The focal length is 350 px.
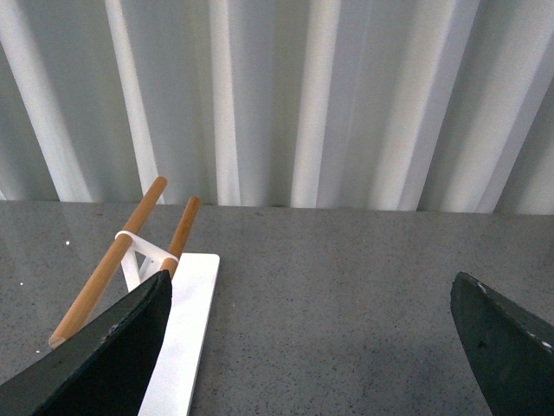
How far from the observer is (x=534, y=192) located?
0.675 meters

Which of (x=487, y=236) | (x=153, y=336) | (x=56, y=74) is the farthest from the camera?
(x=487, y=236)

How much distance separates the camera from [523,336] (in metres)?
0.074

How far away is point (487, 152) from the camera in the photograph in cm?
60.0

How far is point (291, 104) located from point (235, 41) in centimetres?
14.0

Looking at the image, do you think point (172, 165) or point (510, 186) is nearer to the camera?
point (172, 165)

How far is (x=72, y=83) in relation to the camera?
553 mm

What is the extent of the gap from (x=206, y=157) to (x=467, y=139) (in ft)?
1.566

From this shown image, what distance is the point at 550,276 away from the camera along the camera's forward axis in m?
0.527

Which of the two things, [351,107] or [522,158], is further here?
[522,158]

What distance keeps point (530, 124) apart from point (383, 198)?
26.8cm

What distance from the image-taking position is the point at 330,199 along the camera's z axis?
0.671 m

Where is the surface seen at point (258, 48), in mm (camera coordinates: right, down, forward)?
(-28, -247, 514)

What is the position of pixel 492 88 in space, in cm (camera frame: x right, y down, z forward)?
(35.0, -20.2, 55.7)

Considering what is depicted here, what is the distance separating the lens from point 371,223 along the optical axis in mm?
644

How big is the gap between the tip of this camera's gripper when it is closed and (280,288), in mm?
384

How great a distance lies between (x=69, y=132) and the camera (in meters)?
0.577

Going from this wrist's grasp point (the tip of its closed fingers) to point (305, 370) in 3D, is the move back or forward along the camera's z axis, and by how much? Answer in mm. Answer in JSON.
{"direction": "forward", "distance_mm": 268}

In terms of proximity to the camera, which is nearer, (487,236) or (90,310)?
(90,310)

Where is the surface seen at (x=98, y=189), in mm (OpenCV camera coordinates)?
(-341, -46, 655)

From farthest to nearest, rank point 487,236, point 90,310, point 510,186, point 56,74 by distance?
point 510,186 → point 487,236 → point 56,74 → point 90,310

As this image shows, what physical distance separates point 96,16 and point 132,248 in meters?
0.385

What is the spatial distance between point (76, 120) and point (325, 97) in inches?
16.46

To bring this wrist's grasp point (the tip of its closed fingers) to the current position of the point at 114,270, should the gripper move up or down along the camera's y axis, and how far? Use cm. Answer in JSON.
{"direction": "down", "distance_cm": 2.9}

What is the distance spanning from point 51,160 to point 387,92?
596 millimetres

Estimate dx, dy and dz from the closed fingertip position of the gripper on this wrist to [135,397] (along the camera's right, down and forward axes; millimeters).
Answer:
(-43, 23, -20)

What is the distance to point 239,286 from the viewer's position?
475 mm
